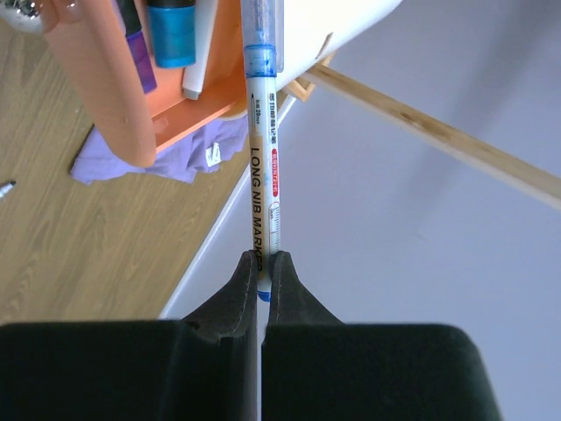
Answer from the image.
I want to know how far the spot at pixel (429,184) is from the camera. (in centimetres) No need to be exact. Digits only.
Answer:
54
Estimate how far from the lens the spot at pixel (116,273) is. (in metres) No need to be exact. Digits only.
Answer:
0.55
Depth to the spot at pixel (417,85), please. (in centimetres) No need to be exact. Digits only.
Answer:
56
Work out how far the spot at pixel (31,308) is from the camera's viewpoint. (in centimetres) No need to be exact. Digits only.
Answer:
46
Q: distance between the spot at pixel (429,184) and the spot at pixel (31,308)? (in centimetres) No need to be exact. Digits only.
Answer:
60
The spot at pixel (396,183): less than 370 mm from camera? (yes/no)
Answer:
No
